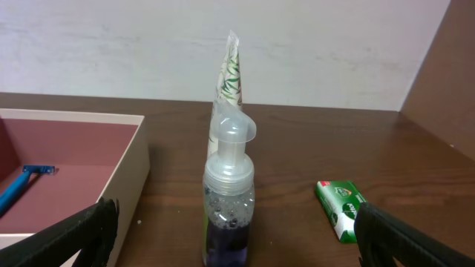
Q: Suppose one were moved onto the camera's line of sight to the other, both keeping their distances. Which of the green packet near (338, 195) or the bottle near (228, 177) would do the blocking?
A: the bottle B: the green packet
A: A
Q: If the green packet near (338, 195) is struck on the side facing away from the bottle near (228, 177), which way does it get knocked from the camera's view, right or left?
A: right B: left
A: B
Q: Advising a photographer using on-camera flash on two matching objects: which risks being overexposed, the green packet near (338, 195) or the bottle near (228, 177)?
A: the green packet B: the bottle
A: B
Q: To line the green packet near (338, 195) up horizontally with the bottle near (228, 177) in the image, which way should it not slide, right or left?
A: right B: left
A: A
